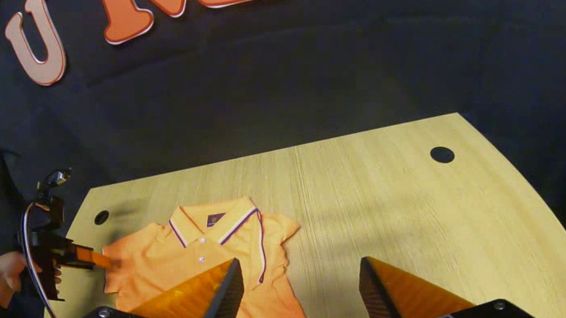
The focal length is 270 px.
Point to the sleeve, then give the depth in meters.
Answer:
(278, 238), 0.404 meters

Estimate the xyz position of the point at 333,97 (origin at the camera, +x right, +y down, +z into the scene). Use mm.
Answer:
(104, -144, 522)

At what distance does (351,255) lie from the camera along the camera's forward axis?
0.356 meters

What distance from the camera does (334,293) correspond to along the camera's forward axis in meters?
0.308

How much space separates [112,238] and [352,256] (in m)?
0.510

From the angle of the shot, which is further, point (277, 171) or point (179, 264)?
point (277, 171)

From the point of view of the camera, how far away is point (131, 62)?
42.4 centimetres

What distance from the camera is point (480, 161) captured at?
430 millimetres

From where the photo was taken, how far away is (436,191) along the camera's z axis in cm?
40.9

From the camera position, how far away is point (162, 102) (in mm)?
506

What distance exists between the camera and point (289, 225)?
42.4 cm

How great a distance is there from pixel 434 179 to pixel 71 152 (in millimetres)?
889

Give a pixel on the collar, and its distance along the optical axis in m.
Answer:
(214, 221), 0.474 m

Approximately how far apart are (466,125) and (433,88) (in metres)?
0.148

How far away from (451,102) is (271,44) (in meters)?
0.453

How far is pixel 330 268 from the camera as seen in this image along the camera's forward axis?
344 millimetres

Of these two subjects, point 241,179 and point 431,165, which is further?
point 241,179

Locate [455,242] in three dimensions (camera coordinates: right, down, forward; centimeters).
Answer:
(26.0, 14.6, 31.7)

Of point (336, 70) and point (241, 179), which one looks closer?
point (336, 70)
